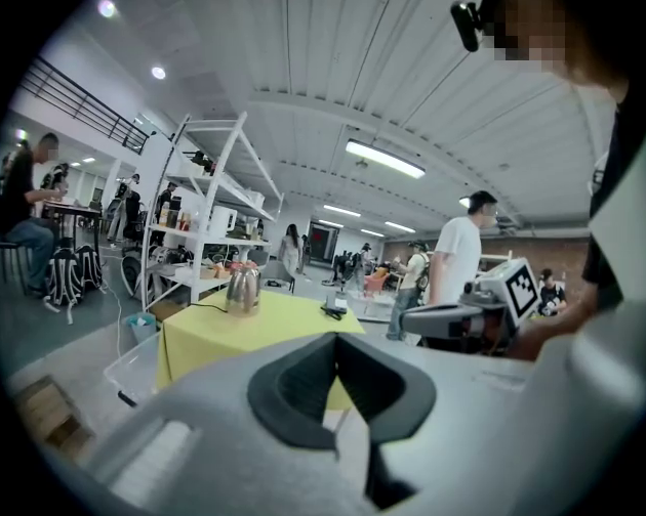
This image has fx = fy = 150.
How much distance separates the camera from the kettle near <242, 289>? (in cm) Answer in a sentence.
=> The kettle near <242, 289> is at a depth of 59 centimeters.
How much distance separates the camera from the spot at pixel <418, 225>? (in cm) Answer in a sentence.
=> The spot at pixel <418, 225> is at a depth of 472 centimeters.
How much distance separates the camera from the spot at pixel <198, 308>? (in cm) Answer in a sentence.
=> The spot at pixel <198, 308> is at a depth of 55 centimeters.
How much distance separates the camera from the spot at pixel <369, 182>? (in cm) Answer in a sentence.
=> The spot at pixel <369, 182> is at a depth of 335 centimeters.
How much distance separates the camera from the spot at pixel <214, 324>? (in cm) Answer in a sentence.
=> The spot at pixel <214, 324> is at a depth of 49 centimeters.
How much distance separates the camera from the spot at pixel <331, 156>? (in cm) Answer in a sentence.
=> The spot at pixel <331, 156> is at a depth of 264 centimeters.
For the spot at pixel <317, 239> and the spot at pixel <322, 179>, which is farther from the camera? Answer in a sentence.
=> From the camera's viewpoint, the farther of the spot at pixel <317, 239> and the spot at pixel <322, 179> is the spot at pixel <317, 239>.
